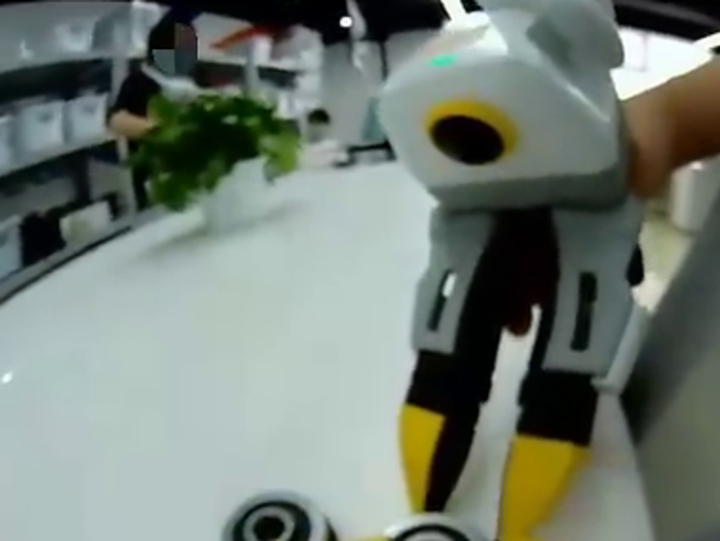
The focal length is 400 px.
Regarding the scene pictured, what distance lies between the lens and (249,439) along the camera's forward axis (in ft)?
0.654

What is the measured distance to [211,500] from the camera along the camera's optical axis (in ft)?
0.523

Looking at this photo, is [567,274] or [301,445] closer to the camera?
[567,274]

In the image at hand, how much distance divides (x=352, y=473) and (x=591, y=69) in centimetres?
18.6

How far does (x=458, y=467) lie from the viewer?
140 mm

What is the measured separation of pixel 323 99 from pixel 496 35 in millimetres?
5425

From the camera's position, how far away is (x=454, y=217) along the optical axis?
0.163 m

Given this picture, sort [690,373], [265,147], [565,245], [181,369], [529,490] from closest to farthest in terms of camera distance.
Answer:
[529,490] < [565,245] < [690,373] < [181,369] < [265,147]

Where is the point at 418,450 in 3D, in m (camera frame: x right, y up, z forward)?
(0.020, -0.066, 0.136)

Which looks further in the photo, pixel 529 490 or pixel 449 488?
pixel 449 488

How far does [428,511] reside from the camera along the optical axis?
0.428 ft

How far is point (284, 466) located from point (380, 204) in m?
0.664

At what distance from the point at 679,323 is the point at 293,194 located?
1057mm

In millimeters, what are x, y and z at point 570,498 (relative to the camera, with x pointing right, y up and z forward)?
(86, -93, 131)

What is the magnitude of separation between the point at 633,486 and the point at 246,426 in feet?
0.662

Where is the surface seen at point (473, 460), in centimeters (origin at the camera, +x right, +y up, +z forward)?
(5.0, -8.6, 16.4)

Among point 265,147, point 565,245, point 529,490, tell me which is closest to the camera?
point 529,490

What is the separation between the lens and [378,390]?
226 millimetres

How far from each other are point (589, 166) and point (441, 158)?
0.046 metres

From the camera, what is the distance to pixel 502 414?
7.45 inches

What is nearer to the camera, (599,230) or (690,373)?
(599,230)

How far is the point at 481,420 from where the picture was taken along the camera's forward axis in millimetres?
188

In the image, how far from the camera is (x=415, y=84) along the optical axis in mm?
108
